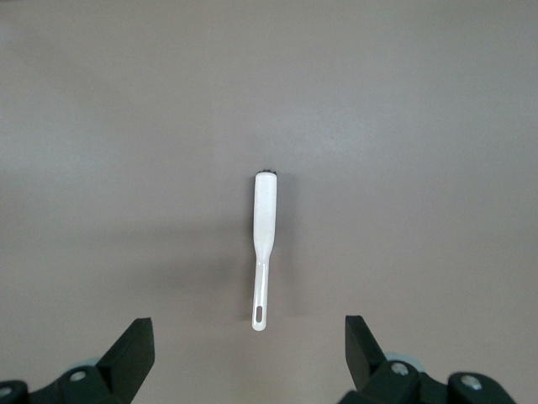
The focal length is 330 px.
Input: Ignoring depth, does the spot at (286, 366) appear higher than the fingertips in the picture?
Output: no
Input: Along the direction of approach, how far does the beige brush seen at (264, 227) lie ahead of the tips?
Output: 41.7 cm
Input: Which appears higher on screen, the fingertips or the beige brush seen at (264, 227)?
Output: the beige brush seen at (264, 227)
